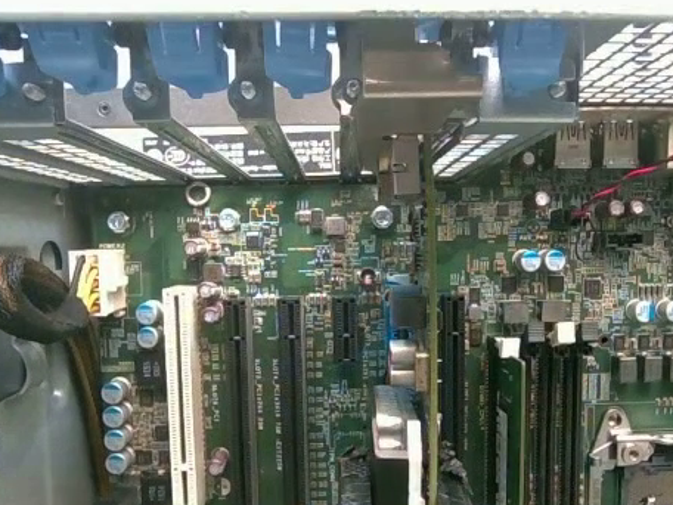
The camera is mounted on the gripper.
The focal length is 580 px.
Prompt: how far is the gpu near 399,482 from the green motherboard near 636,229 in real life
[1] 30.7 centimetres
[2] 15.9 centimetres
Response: 2

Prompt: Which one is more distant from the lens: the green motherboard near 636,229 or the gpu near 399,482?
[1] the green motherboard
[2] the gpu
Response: 1

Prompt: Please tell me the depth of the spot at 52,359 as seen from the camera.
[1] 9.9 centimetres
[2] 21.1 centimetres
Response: 2

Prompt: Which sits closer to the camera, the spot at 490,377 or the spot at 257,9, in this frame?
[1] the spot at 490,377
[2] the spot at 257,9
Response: 2

